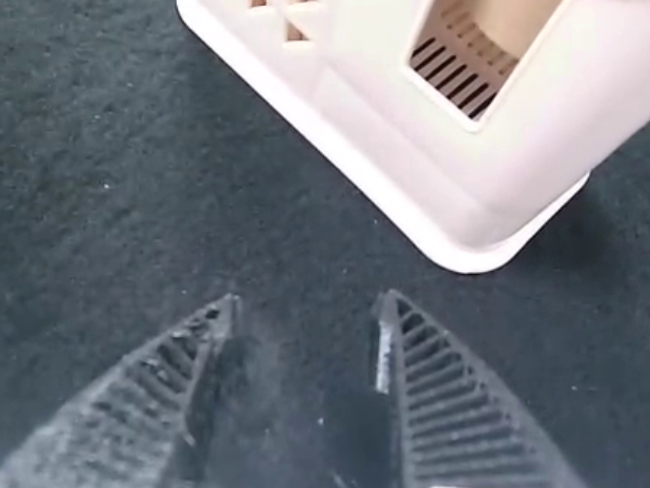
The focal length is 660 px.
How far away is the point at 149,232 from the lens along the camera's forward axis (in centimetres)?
18.3

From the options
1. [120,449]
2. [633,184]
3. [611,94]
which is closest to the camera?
[120,449]

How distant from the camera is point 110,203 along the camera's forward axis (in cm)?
18.5

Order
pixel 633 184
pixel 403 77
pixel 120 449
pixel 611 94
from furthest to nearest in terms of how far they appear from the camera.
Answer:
pixel 633 184 → pixel 403 77 → pixel 611 94 → pixel 120 449

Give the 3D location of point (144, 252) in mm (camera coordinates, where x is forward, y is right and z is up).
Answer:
(181, -50, -2)

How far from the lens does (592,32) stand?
11.2cm

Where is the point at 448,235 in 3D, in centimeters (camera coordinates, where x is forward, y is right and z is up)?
(19.5, 3.6, 0.3)

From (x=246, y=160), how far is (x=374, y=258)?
4.8 centimetres

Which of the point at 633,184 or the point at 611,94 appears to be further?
the point at 633,184

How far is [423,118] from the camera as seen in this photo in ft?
0.541

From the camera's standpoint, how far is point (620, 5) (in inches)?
4.10

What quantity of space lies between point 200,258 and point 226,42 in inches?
3.01

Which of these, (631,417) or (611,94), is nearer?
(611,94)

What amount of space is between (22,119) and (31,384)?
3.11 inches

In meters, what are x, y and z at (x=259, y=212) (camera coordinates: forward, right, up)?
(0.189, -0.019, 0.009)

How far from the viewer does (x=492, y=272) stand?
19.7 centimetres

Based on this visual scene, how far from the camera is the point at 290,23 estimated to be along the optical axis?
0.591 feet

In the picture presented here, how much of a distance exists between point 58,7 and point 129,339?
4.43 inches

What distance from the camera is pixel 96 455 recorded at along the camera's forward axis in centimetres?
8.9

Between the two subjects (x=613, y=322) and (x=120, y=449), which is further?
(x=613, y=322)

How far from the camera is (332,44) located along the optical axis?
0.563 ft
